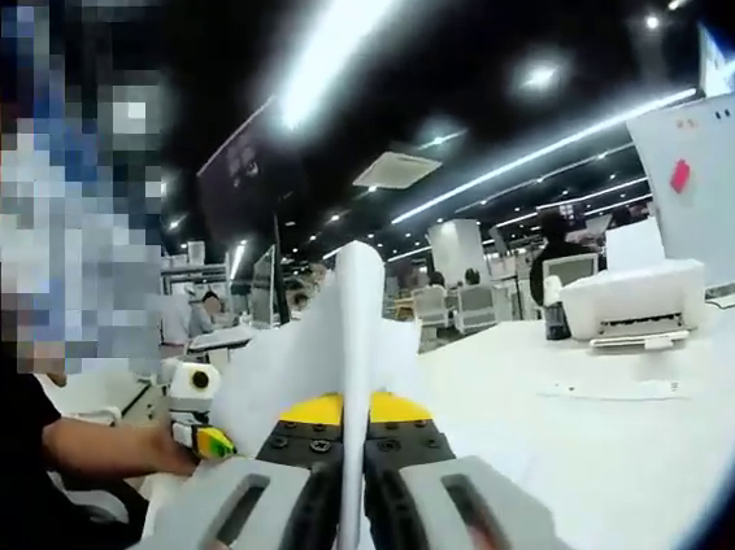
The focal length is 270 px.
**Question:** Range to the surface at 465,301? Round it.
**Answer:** Estimated at 2.94 meters.

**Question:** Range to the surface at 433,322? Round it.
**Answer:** Estimated at 3.61 meters.

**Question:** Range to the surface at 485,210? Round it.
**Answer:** Estimated at 5.53 meters.

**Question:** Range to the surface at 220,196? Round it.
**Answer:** Estimated at 0.91 meters.

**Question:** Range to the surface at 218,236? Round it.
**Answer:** Estimated at 0.97 meters.

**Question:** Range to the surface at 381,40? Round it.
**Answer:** Estimated at 1.60 meters.

